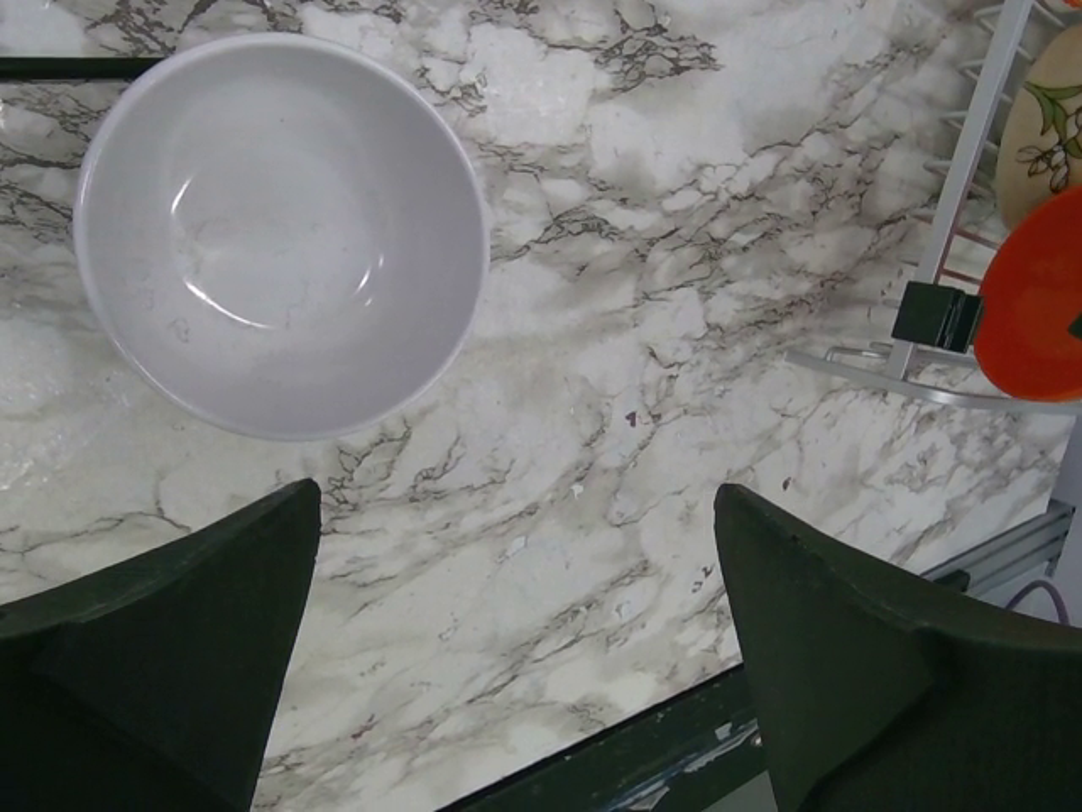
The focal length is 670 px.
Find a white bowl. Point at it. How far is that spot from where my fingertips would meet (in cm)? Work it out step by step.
Where the fingertips would meet: pixel (516, 498), depth ~ 14.9 cm
White bowl: pixel (283, 237), depth ~ 22.4 cm
Ahead = object depth - fingertip depth = 22.4 - 14.9 = 7.5 cm
Right of the fingertips ~ -8.3 cm
Down from the fingertips ~ -7.9 cm
Straight-line distance = sqrt(ahead**2 + right**2 + down**2) = sqrt(7.5**2 + (-8.3)**2 + (-7.9)**2) = 13.7 cm
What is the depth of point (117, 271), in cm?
17.8
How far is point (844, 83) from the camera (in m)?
0.347
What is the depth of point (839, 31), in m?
0.333
